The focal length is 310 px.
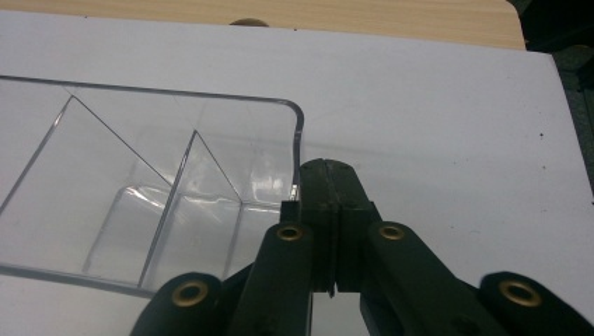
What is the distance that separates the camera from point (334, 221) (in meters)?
0.08

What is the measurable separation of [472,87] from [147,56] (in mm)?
265

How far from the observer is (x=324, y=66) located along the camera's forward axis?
24.0 centimetres

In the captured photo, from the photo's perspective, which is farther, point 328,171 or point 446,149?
point 446,149

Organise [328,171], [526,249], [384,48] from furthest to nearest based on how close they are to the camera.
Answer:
[384,48] → [526,249] → [328,171]

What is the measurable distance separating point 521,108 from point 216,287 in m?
0.24

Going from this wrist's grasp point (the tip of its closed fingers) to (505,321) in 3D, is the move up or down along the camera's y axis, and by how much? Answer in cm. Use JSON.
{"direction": "down", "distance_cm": 2.0}

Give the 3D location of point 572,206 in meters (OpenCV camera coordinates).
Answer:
(0.163, 0.023, 0.178)

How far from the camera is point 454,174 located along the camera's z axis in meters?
0.19

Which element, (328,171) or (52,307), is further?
(52,307)

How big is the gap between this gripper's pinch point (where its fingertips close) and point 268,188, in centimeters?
8.7

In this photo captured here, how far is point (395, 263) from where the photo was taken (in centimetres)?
6.1

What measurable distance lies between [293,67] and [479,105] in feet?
0.46

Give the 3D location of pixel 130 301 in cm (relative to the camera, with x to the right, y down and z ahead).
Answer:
(-9.3, 7.6, 17.0)

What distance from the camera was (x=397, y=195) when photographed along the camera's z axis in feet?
0.62

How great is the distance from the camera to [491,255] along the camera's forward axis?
169 millimetres

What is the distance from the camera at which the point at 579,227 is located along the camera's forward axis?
173mm

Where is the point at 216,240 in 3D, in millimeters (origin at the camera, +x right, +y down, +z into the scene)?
(-48, 44, 183)

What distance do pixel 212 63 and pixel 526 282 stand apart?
25.2cm

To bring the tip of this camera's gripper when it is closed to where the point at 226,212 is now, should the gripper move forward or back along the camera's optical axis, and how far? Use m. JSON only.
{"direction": "forward", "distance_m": 0.079}

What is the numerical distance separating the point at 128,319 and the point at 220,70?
0.19m

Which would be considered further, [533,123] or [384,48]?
[384,48]

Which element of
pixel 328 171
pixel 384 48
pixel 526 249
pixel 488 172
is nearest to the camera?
pixel 328 171

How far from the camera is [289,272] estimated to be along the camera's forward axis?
59 millimetres

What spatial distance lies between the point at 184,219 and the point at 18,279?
0.330ft

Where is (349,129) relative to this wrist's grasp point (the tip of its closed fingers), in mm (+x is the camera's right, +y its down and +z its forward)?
(28, -33, 100)

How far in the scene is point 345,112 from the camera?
219mm
